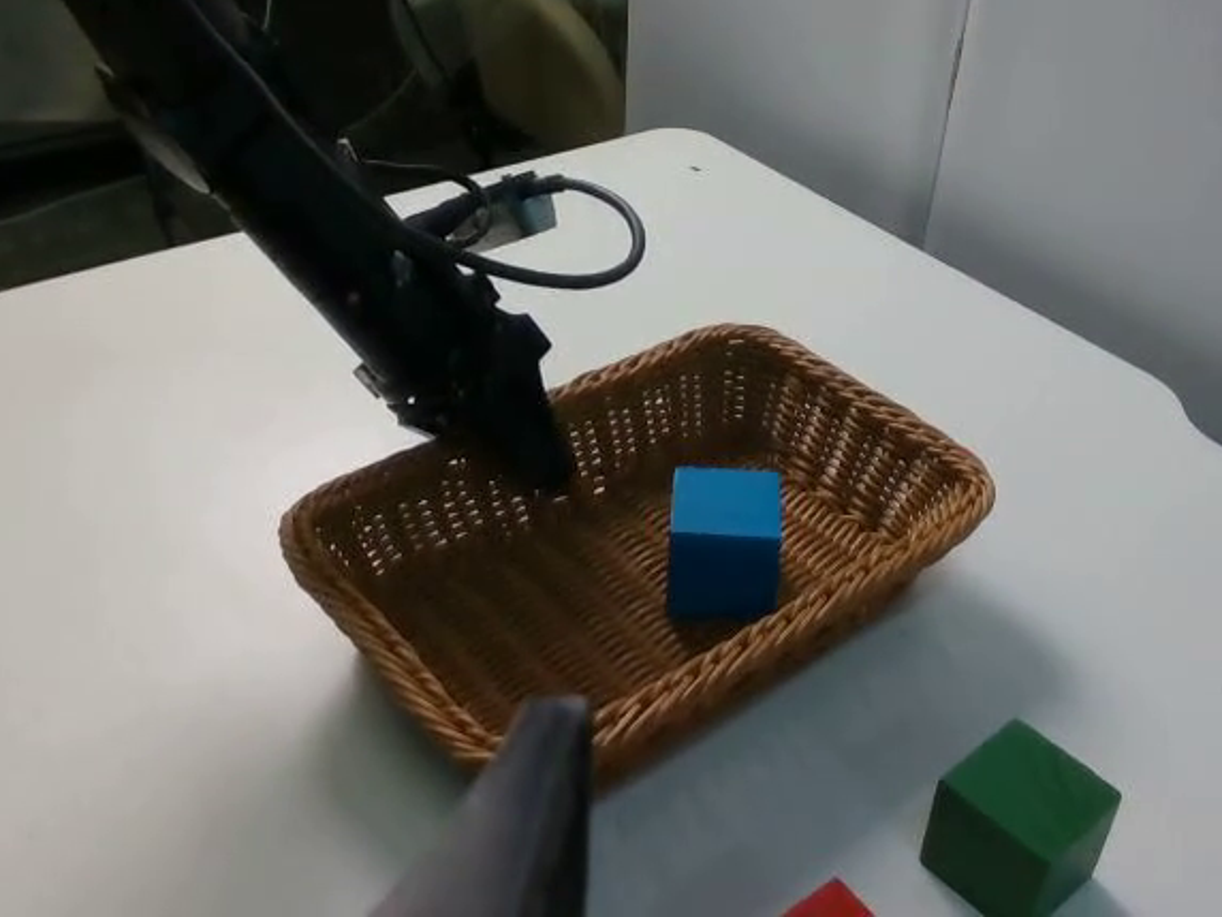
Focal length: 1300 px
how wide is the blue cube at (725, 539), more than 30 mm?
yes
What is the longest dimension of the blue cube at (725, 539)?
72 mm
Which has the larger distance to the camera, the blue cube at (725, 539) or the green cube at (1020, 817)?
the blue cube
